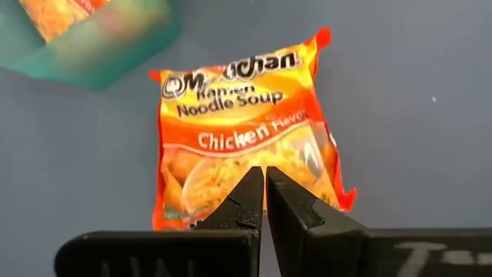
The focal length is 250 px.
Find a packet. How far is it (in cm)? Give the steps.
Location: (241, 118)
Edges: (159, 138), (325, 120)
Span in pixels = √((325 - 159)² + (138 - 120)²) = 167 px
Actual span ≈ 10.5 cm
Distance from the camera = focal length × actual span / span in pixels = 250 × 10.5 / 167 = 15.7 cm
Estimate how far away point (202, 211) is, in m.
0.153
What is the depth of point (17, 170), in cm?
25.1
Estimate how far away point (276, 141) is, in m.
0.148
